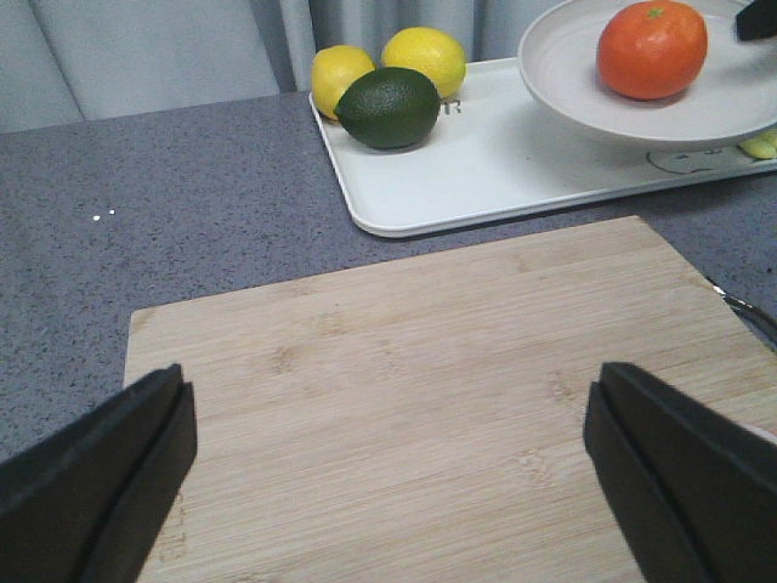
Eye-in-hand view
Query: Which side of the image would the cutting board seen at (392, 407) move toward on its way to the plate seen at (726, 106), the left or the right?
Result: Right
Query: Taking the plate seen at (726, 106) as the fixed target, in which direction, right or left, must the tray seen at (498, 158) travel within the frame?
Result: Right
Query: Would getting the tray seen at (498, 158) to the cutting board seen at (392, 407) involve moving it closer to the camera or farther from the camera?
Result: Closer
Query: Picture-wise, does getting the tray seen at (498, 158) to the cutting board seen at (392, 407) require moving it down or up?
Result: Down
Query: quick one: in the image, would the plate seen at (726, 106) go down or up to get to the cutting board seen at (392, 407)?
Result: Down
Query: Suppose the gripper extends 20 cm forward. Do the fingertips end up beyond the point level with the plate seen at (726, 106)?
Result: No
